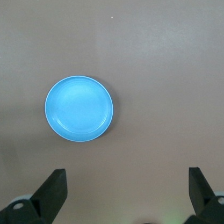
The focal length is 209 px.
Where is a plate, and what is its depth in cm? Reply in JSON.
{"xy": [79, 107], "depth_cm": 62.4}
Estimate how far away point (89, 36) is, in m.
0.599
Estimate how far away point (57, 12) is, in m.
0.585
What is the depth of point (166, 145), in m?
0.664
